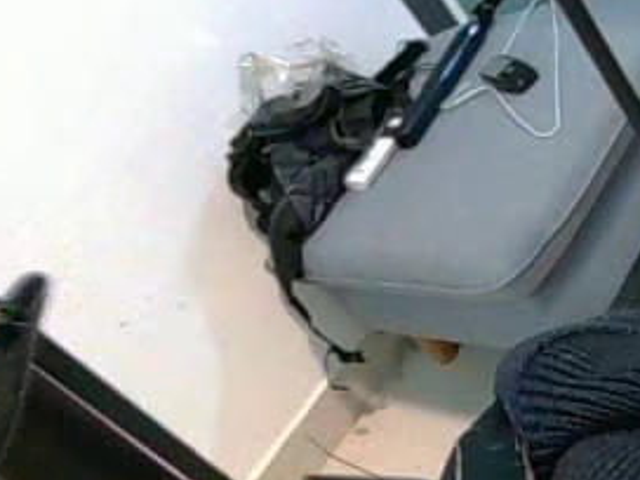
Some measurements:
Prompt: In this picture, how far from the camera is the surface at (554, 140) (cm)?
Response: Approximately 108.2 centimetres.

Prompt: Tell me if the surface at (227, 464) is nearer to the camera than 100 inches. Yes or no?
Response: yes

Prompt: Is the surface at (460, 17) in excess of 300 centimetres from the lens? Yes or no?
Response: no

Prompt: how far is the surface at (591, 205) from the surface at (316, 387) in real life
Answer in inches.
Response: My estimate is 24.8 inches.

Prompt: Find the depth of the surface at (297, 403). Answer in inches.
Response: I'd estimate 60.1 inches.

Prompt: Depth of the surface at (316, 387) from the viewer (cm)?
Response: It's 153.9 centimetres away.

